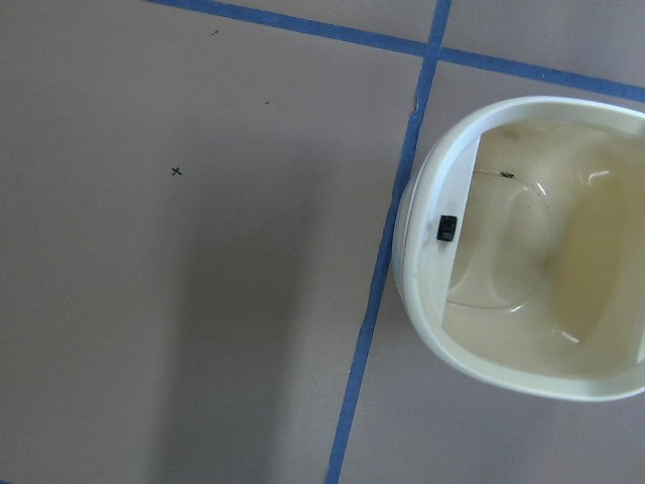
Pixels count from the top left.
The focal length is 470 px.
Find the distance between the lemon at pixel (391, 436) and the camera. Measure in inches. This photo doesn't show any lemon.
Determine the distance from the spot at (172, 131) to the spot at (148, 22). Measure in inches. About 3.3 inches, straight-line.
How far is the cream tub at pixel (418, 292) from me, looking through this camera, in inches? Its depth is about 8.1 inches.
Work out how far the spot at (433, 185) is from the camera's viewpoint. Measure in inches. The camera is 8.1 inches from the spot at (433, 185).
